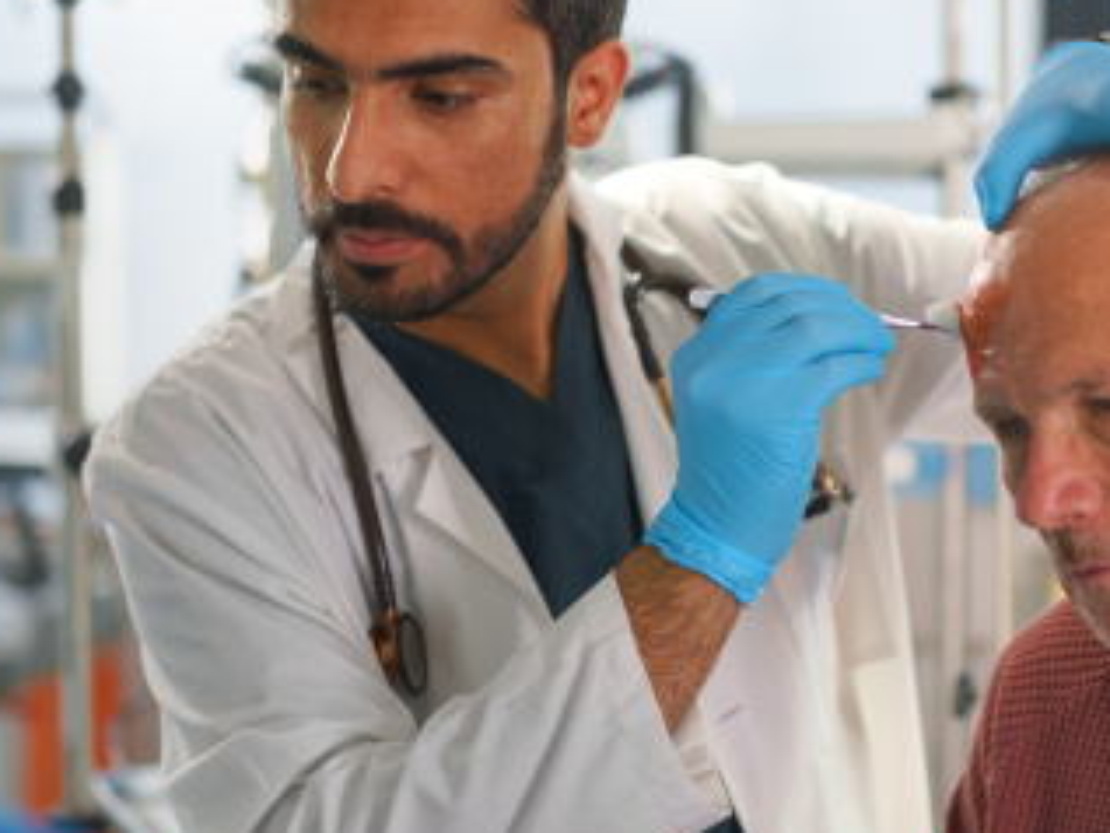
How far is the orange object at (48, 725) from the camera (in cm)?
342.0
